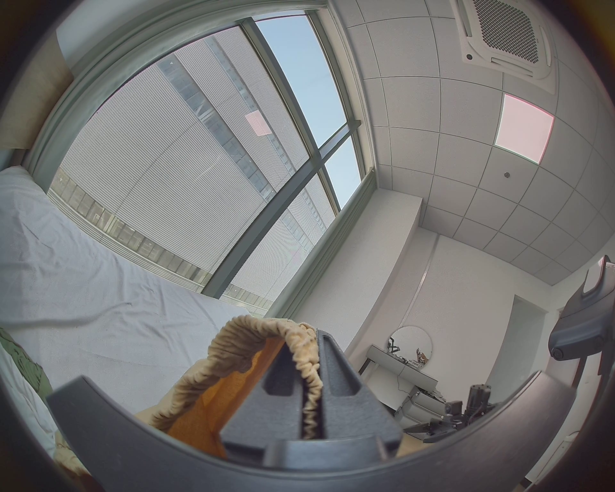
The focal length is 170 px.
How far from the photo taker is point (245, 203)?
1308 millimetres

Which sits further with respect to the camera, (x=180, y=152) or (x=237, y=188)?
(x=237, y=188)

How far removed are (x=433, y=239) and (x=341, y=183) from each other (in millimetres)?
1987

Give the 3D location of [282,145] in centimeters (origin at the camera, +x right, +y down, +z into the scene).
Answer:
(-21.9, -91.4, 135.3)

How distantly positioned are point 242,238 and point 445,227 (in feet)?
9.981

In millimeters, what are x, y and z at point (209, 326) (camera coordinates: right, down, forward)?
(-531, 434, 764)

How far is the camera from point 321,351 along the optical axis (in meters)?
0.067

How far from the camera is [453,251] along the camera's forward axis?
2.296 m

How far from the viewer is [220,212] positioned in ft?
3.835

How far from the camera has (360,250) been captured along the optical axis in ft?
7.143

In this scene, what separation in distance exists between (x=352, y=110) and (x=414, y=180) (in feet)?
4.274

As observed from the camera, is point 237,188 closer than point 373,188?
Yes

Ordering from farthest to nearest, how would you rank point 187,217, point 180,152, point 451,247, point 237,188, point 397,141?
1. point 451,247
2. point 397,141
3. point 237,188
4. point 187,217
5. point 180,152

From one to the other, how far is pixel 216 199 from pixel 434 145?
7.616 feet

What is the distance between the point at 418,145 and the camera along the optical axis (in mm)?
1580

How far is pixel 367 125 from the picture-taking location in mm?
1754

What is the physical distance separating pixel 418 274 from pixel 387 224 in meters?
1.039

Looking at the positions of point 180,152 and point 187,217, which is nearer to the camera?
point 180,152

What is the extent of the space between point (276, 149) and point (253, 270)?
1118 millimetres

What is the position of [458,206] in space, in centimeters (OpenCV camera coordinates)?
(216.3, -57.4, 182.2)

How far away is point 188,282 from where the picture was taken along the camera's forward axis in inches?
44.17

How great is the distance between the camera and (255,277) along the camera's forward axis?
5.066 ft

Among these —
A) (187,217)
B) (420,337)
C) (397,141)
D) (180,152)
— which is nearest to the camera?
(180,152)
